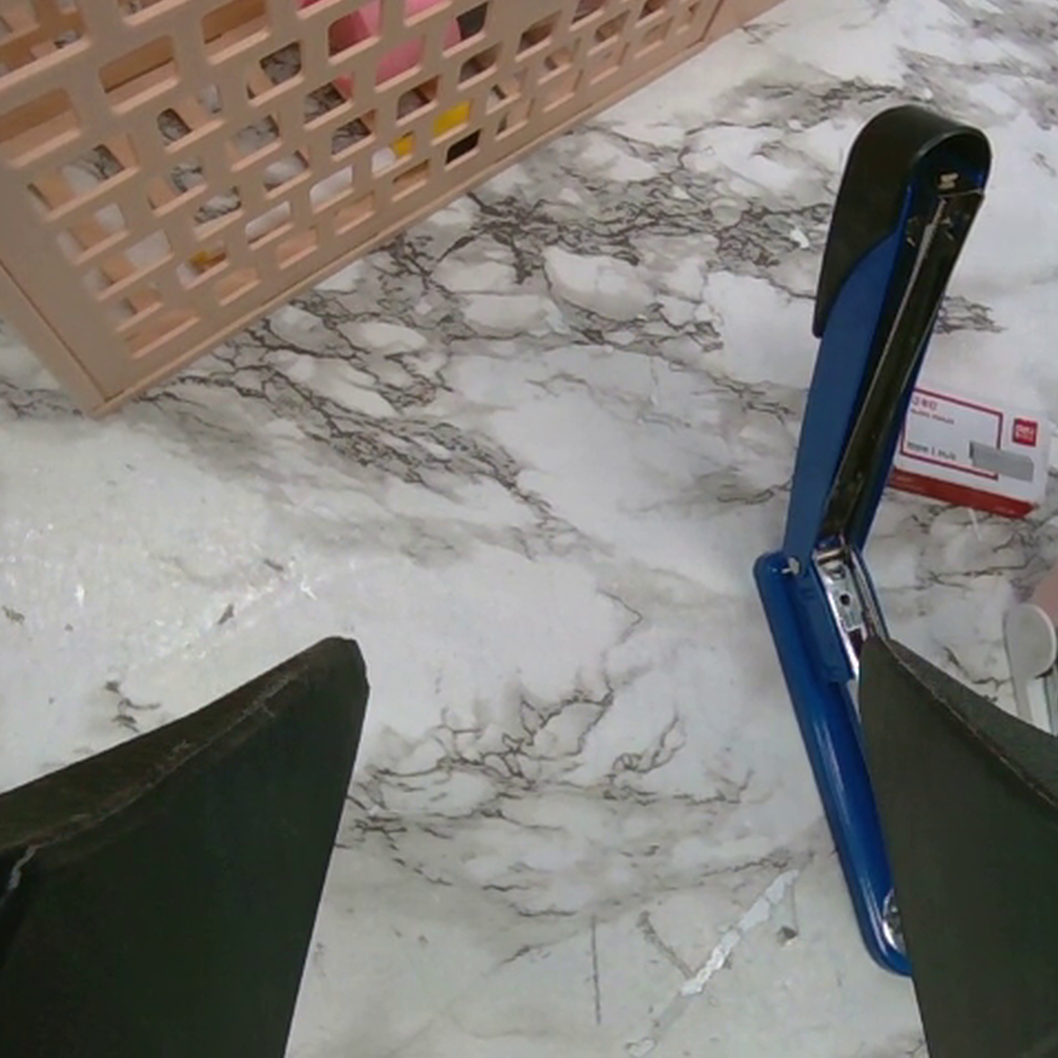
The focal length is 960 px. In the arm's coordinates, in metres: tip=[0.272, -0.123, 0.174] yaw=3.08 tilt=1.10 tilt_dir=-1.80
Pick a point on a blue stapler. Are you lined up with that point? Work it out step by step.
Blue stapler: at (910, 195)
Where the gripper would land if lowered vertically: (470, 699)
Error right in the picture ≈ 0.079 m
Error up in the picture ≈ 0.109 m
Picture right, in the arm's axes = (cos(yaw), sin(yaw)) = (cos(3.08), sin(3.08)) = (-0.998, 0.062)
Picture up, in the arm's axes = (-sin(yaw), cos(yaw)) = (-0.062, -0.998)
Move = error right * picture right + error up * picture up = 0.079 * (-0.998, 0.062) + 0.109 * (-0.062, -0.998) = (-0.086, -0.104) m
New position = tip + move = (0.272, -0.123) + (-0.086, -0.104) = (0.186, -0.227) m
Distance to move = sqrt((-0.086)^2 + (-0.104)^2) = 0.135 m
Lined up (within 0.02 m)? 0.135 >= 0.02, so no
